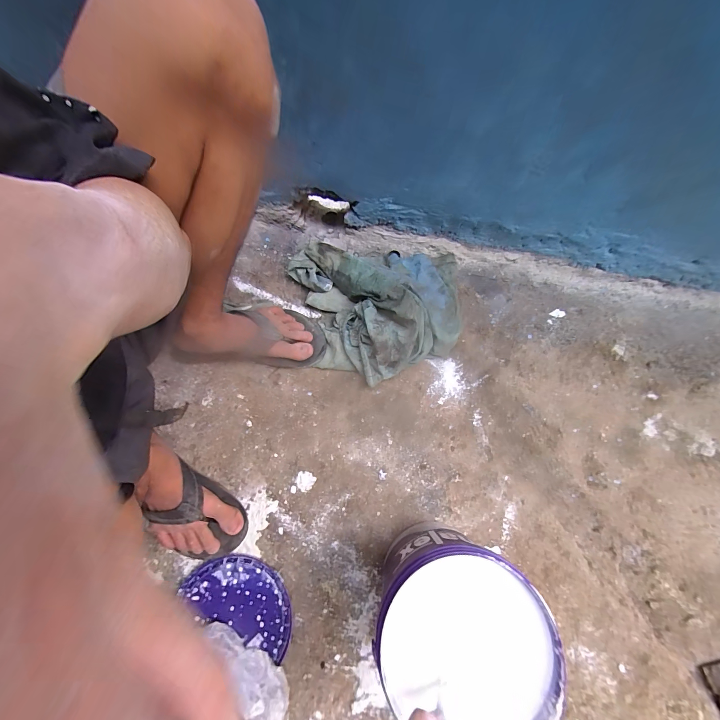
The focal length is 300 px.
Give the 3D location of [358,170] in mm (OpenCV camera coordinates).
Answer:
(-2, -328, 527)

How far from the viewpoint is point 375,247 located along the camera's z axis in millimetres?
661

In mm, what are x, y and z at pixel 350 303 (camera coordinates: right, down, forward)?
(-18, -111, 597)

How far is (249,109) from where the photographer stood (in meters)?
0.26

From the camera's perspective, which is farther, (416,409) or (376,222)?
(376,222)

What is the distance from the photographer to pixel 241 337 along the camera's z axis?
0.52m

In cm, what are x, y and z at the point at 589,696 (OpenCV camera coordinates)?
(34.0, 49.7, 45.1)

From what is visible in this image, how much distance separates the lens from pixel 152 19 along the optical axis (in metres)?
0.20

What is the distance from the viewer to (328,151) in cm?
50.2

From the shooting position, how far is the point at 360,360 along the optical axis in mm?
557

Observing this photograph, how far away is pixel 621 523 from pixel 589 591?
4.75 inches

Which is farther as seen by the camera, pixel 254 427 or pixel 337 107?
pixel 254 427

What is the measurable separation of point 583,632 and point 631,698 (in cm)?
9.9

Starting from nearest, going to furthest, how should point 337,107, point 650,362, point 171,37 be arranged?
point 171,37
point 337,107
point 650,362

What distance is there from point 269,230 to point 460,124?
420 millimetres

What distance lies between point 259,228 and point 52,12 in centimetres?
36.0

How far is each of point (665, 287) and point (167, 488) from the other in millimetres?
1004

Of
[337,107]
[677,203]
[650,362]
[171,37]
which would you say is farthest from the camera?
[650,362]

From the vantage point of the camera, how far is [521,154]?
45.8 cm

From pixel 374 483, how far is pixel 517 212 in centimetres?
54.5

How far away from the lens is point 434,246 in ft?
2.12

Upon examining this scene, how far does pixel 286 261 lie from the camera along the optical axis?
25.51 inches

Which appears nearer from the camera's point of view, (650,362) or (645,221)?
(645,221)
